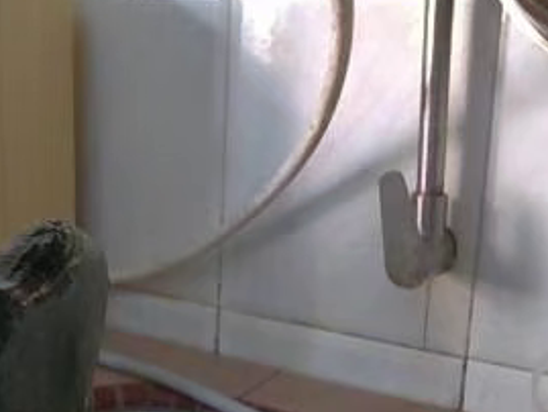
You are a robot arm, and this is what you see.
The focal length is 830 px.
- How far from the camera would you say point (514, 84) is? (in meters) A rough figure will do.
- approximately 0.49 m
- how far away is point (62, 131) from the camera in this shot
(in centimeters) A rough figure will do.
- approximately 61 cm
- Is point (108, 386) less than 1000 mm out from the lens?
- yes
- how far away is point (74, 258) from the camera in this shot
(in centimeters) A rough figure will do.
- approximately 9 cm
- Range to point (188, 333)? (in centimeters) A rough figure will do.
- approximately 63 cm
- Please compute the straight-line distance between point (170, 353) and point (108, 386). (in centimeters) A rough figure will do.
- approximately 7 cm
